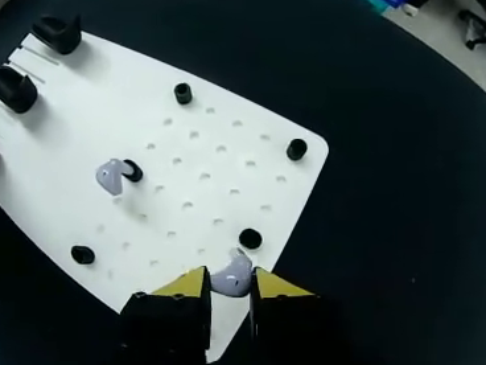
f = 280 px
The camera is 17 cm above the table.
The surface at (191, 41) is 0 cm above the table.
